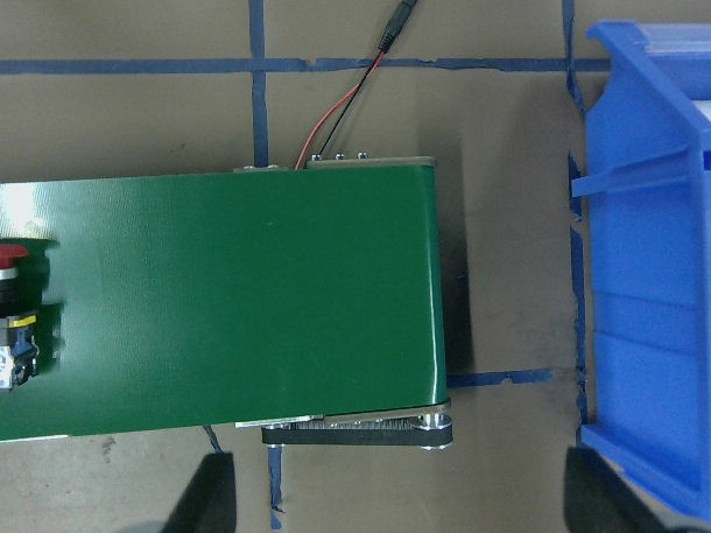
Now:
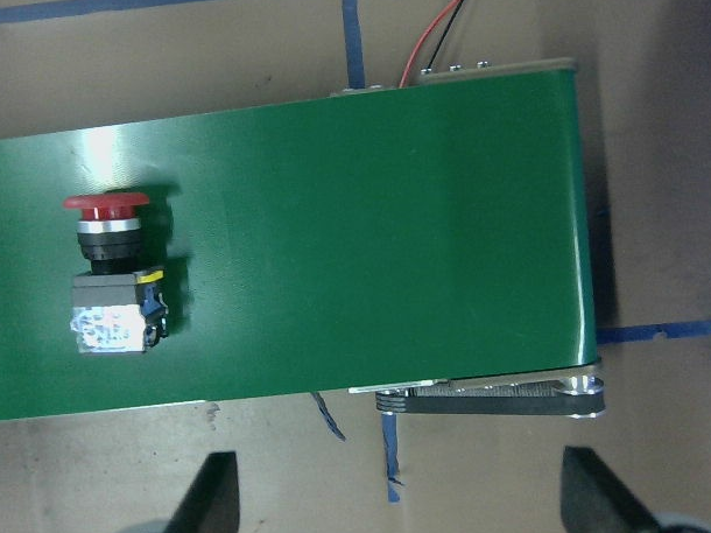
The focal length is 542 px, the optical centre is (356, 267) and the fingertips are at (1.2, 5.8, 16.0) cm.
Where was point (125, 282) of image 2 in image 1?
out of view
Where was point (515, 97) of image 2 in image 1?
[385, 185]
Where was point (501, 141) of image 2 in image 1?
[371, 220]
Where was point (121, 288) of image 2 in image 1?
out of view
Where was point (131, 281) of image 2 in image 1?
[3, 325]
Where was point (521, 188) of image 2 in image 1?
[387, 258]
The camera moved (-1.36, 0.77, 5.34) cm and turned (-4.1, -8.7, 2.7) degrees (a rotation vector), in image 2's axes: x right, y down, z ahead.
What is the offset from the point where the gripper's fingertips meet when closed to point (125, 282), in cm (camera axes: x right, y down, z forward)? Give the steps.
In image 1: out of view, so can't triangulate
Estimated depth ≈ 27.1 cm
Right of the camera = (x - centre x) · depth / focal length = (125 - 356) · 27.1 / 542 = -11.6 cm
Down from the camera = (y - centre y) · depth / focal length = (282 - 267) · 27.1 / 542 = 0.8 cm
From the fingertips = (right, down, depth) - fingertips = (-11.6, 0.8, 27.1) - (1.2, 5.8, 16.0) = (-12.8, -5.0, 11.1) cm
Would closing now pinch that exact spot? no
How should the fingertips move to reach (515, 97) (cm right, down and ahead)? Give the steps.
In image 1: (385, 185)
Lens distortion: small
Without the rotation = (385, 185) rotated by (4.1, 8.7, -2.7) degrees = (465, 139)
Disparity in x = 465 - 515 = -50 px
Pixels from centre = 465 - 356 = 109 px
Depth = (focal length · move right - pixels from centre · move ahead) / disparity = (542 · (-1.36) - 109 · 5.34) / (-50) = (-737.12 - 582.06) / (-50) = -1319.18 / (-50) = 26.4 cm
Right of the camera = (x - centre x) · depth / focal length = (515 - 356) · 26.4 / 542 = 7.7 cm
Down from the camera = (y - centre y) · depth / focal length = (97 - 267) · 26.4 / 542 = -8.3 cm
From the fingertips = (right, down, depth) - fingertips = (7.7, -8.3, 26.4) - (1.2, 5.8, 16.0) = (6.5, -14.1, 10.4) cm
Would closing now pinch that exact spot? no
